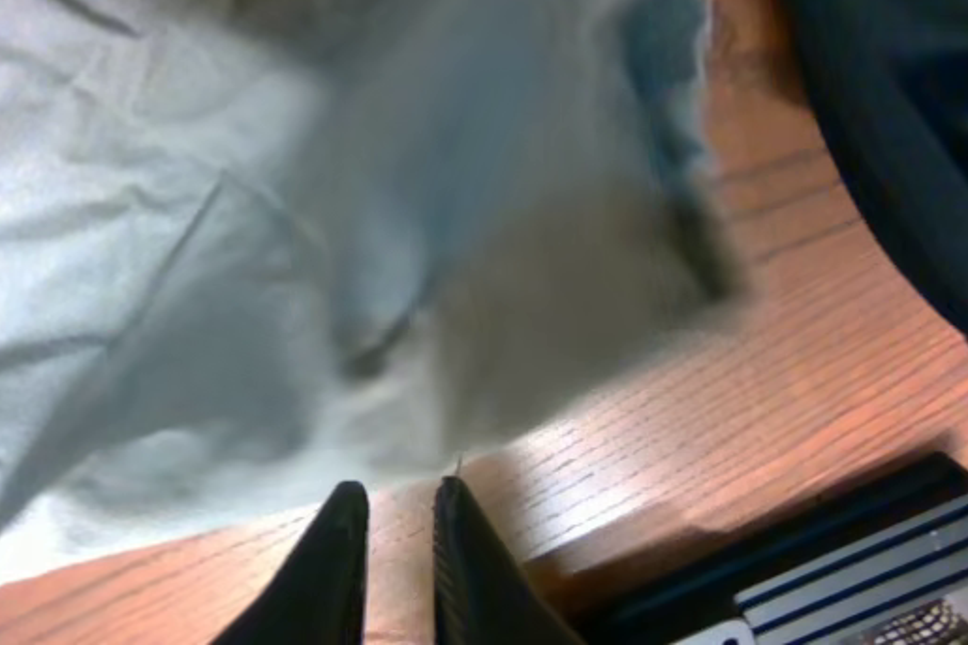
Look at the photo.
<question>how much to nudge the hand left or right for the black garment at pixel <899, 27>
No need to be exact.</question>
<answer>Roughly 5 inches to the right for the black garment at pixel <899, 27>.</answer>
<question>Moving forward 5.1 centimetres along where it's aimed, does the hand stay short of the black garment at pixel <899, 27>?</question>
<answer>Yes.</answer>
